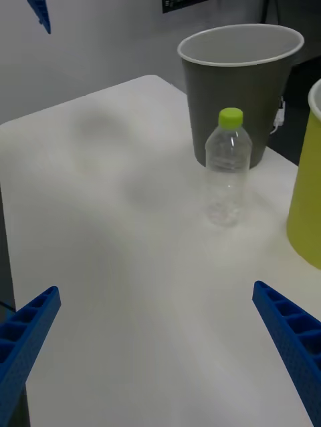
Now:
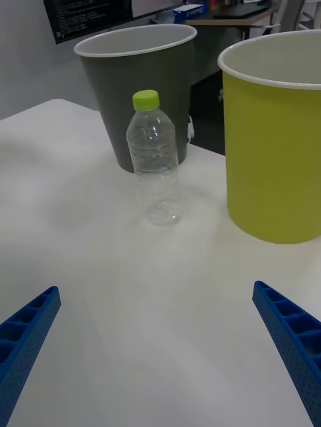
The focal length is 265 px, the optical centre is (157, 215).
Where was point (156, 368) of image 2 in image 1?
[183, 343]
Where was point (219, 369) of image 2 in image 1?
[233, 362]
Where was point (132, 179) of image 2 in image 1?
[204, 174]
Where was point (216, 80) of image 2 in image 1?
out of view
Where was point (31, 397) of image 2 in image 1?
[89, 330]
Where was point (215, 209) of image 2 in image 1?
[273, 222]
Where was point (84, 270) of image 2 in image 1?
[145, 247]
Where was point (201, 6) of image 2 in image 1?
out of view
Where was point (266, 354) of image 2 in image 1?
[278, 364]
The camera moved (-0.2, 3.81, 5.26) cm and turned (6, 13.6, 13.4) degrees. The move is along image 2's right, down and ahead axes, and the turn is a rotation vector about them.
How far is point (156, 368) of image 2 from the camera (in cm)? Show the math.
Same point in image 1: (183, 343)
Lens distortion: small
Without the rotation = (183, 343) rotated by (-6, -13.6, -13.4) degrees = (154, 375)
Shift in y = 375 - 368 = 7 px, too small to triangulate
Depth by eye ~ 28.0 cm
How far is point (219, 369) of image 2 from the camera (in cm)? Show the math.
Same point in image 1: (233, 362)
Lens distortion: too large to triangulate
Depth by eye ~ 27.2 cm
